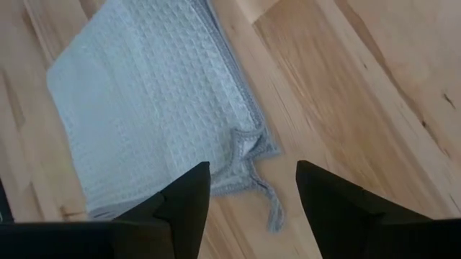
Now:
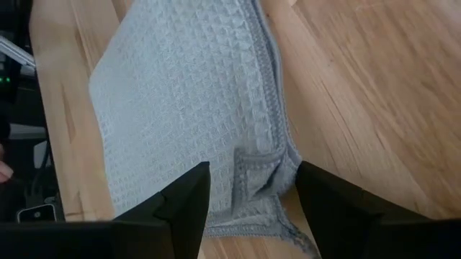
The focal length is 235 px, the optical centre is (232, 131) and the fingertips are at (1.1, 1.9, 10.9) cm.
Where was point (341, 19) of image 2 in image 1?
[285, 40]
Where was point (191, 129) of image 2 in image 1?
[166, 118]
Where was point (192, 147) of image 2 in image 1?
[168, 132]
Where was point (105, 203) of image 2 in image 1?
[73, 192]
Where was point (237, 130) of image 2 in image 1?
[210, 117]
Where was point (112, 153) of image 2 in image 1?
[79, 144]
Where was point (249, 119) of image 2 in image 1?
[227, 108]
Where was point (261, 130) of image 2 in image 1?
[241, 115]
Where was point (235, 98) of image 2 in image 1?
[208, 92]
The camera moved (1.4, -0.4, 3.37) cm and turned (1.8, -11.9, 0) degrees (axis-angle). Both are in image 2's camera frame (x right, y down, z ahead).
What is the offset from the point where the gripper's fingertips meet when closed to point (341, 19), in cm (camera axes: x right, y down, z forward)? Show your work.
In image 1: (285, 40)
Lens distortion: small
Without the rotation = (285, 40) rotated by (-1.8, 11.9, 0) degrees = (339, 42)
Shift in y = 42 - 19 = 23 px
Pixels from centre = 42 - 131 = -89 px
Depth = (focal length * move down - pixels from centre * move ahead) / shift = (235 * (-0.4) - (-89) * 3.37) / 23 = (-94 - (-299.93)) / 23 = 205.93 / 23 = 9.0 cm
Right of the camera = (x - centre x) * depth / focal length = (341 - 232) * 9.0 / 235 = 4.2 cm
Down from the camera = (y - centre y) * depth / focal length = (19 - 131) * 9.0 / 235 = -4.3 cm
From the fingertips = (right, down, depth) - fingertips = (4.2, -4.3, 9.0) - (1.1, 1.9, 10.9) = (3.1, -6.2, -1.9) cm
If I closed now, would that point be between the fingertips? no
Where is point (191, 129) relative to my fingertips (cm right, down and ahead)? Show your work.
In image 1: (166, 118)
Lens distortion: small
Without the rotation = (166, 118) rotated by (-1.8, 11.9, 0) degrees = (216, 126)
Shift in x = 216 - 191 = 25 px
Pixels from centre = 216 - 232 = -16 px
Depth = (focal length * move right - pixels from centre * move ahead) / shift = (235 * 1.4 - (-16) * 3.37) / 25 = (329 - (-53.92)) / 25 = 382.92 / 25 = 15.3 cm
Right of the camera = (x - centre x) * depth / focal length = (191 - 232) * 15.3 / 235 = -2.7 cm
Down from the camera = (y - centre y) * depth / focal length = (129 - 131) * 15.3 / 235 = -0.1 cm
From the fingertips = (right, down, depth) - fingertips = (-2.7, -0.1, 15.3) - (1.1, 1.9, 10.9) = (-3.8, -2.0, 4.4) cm
If I closed now, would that point be between the fingertips? no
